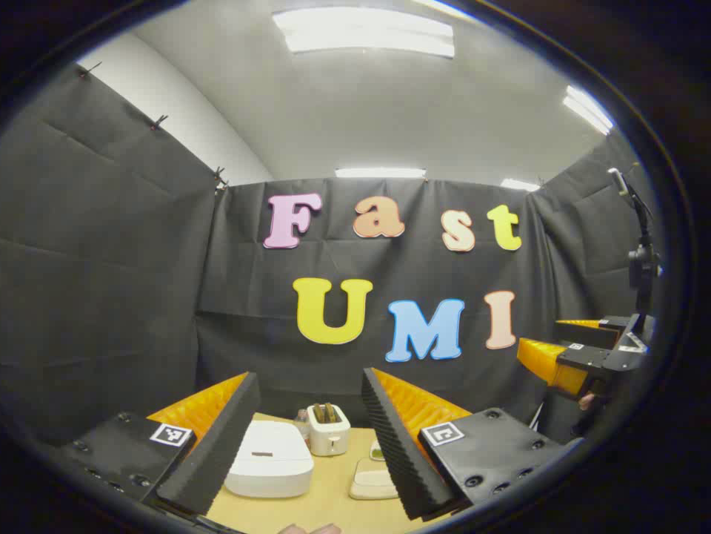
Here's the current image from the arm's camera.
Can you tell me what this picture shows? It is a fisheye view past a pair of black and orange gripper jaws toward a wooden table with white items on it, with colorful letters on a black curtain behind.
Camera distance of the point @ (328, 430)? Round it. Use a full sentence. In this image, the depth of the point @ (328, 430) is roughly 62 centimeters.
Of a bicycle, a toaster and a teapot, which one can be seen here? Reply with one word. Toaster
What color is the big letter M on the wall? The letter M is light blue.
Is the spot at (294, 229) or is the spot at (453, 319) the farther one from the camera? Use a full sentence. Between the spot at (294, 229) and the spot at (453, 319), the greater distance from the camera belongs to the spot at (294, 229).
